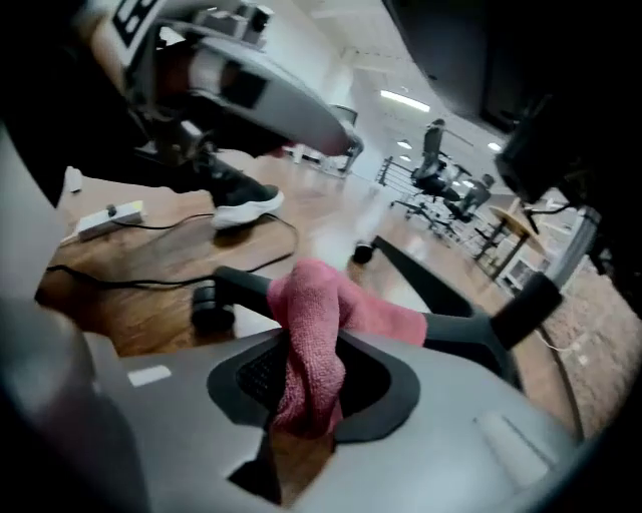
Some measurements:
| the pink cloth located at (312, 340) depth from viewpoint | 87 mm |
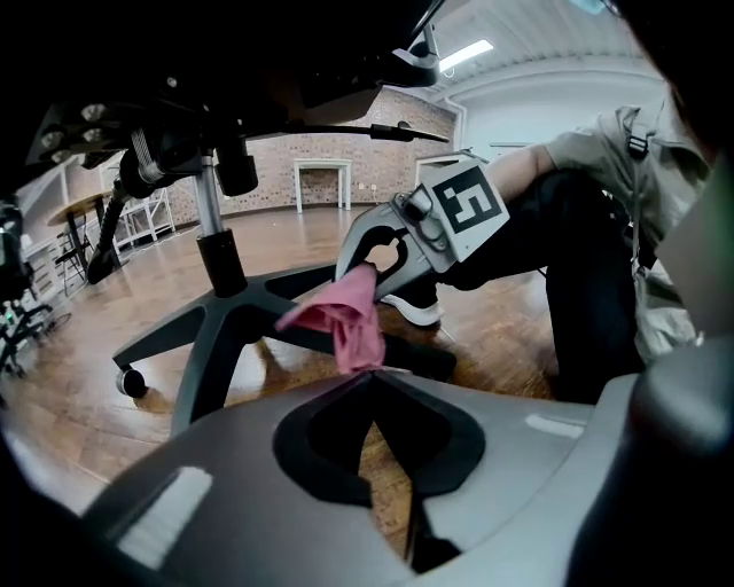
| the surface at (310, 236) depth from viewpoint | 1152 mm |
